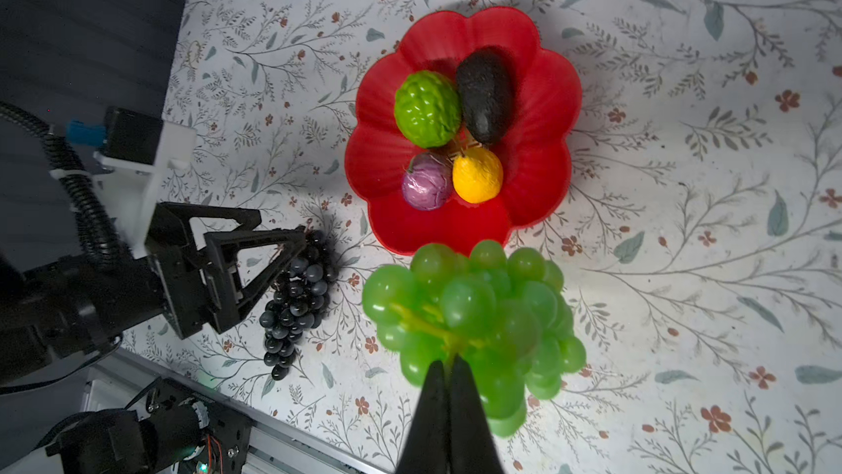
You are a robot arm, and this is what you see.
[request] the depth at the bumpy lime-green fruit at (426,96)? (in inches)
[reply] Roughly 13.0 in.
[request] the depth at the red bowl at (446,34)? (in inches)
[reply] Roughly 14.5 in.
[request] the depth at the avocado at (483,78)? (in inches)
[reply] Roughly 12.8 in.
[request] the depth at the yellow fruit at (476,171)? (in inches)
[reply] Roughly 12.3 in.
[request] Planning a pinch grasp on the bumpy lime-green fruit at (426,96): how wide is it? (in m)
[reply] It's about 0.068 m across.
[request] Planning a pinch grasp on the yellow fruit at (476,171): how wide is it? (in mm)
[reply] Around 50 mm, I'd say.
